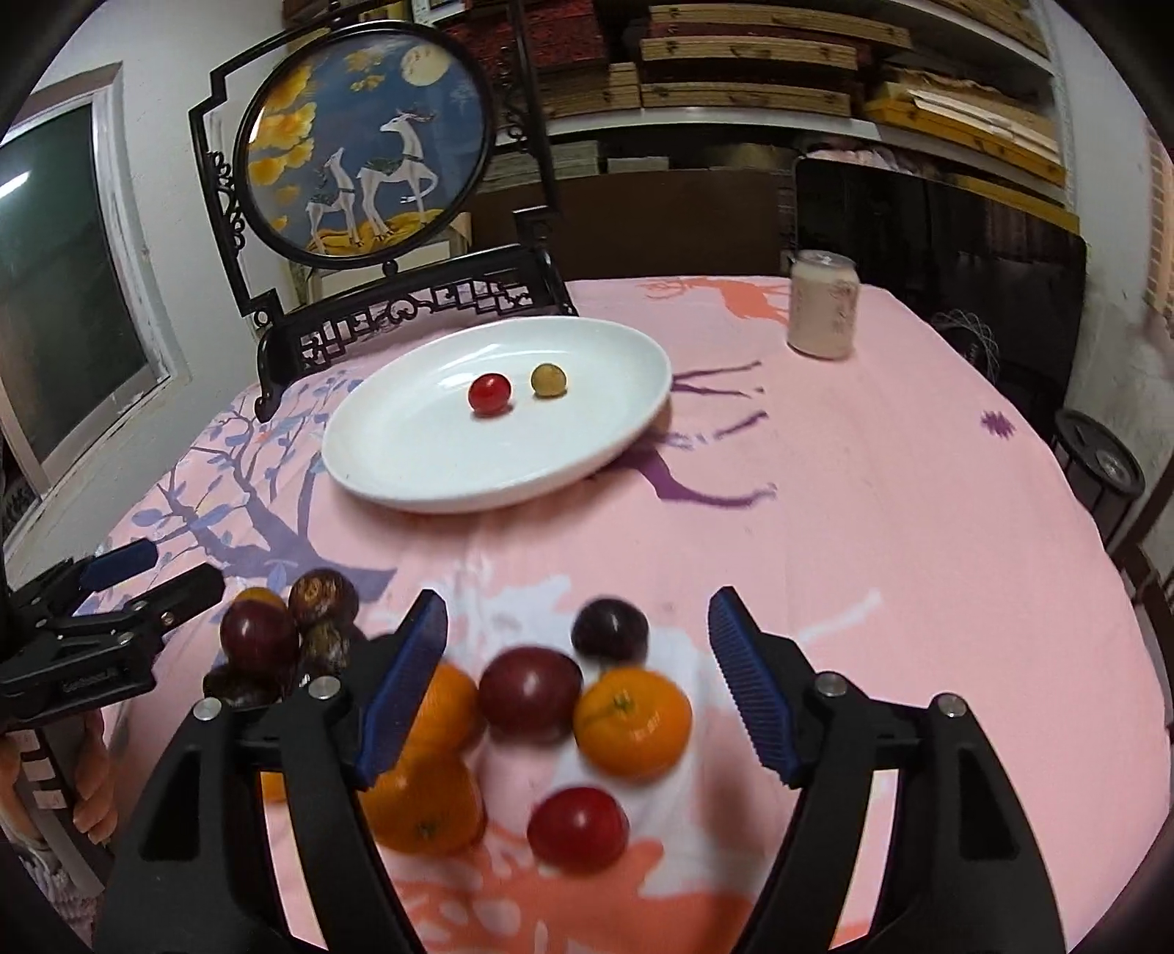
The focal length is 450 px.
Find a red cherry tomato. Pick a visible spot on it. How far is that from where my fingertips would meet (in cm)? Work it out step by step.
Where the fingertips would meet: pixel (584, 603), depth ≈ 12.9 cm
Red cherry tomato: pixel (490, 393), depth ≈ 31.9 cm
Ahead = object depth - fingertip depth = 31.9 - 12.9 = 19.0 cm
Right of the fingertips ≈ -6.6 cm
Down from the fingertips ≈ -9.8 cm
Straight-line distance = √(ahead² + right² + down²) = √(19.0² + (-6.6)² + (-9.8)²) = 22.4 cm
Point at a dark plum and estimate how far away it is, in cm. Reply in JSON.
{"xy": [530, 694], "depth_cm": 14.0}
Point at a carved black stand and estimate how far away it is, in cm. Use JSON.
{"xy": [411, 309], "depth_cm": 48.4}
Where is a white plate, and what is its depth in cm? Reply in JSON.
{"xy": [411, 470], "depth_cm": 29.0}
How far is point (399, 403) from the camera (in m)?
0.361
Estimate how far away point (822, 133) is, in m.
0.777
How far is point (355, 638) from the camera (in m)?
0.177
